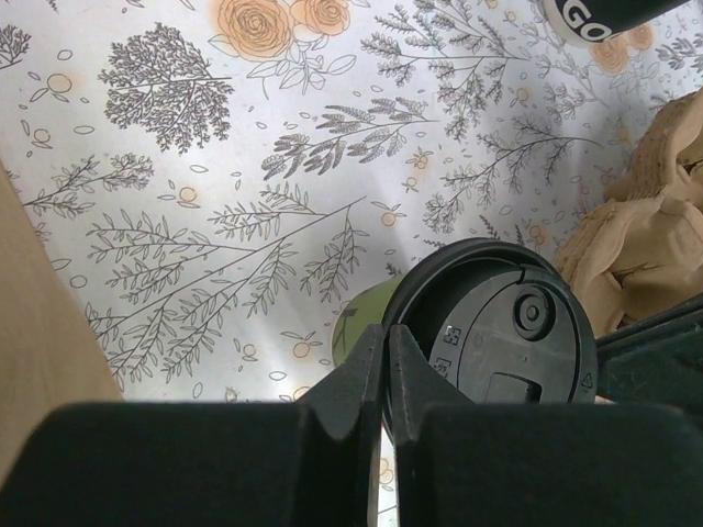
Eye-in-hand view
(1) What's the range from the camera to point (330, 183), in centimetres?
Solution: Around 26.5cm
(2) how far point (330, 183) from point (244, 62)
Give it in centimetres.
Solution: Around 7.7cm
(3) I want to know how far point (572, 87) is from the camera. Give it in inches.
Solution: Around 12.9in
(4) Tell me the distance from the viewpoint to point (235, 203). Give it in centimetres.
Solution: Around 24.8cm
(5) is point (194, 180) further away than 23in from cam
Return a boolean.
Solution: False
